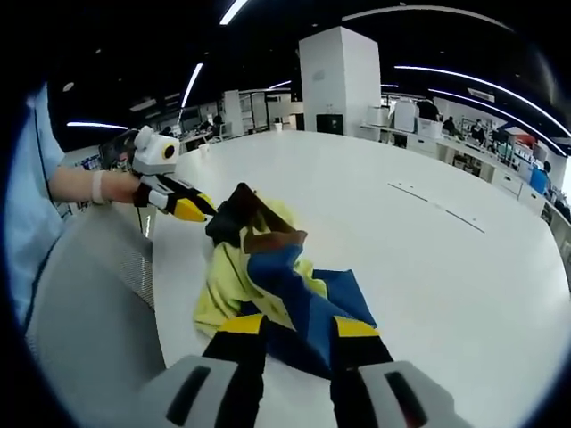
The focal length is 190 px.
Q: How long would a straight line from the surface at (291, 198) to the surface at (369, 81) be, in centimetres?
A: 313.6 centimetres
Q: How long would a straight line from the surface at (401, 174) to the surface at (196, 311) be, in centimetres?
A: 61.9 centimetres
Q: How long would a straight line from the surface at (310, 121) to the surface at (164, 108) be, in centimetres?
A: 523.6 centimetres
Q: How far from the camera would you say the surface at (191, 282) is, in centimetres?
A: 22.9 centimetres
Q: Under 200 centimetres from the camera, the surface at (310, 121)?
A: Nope
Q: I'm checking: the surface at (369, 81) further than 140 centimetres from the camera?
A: Yep
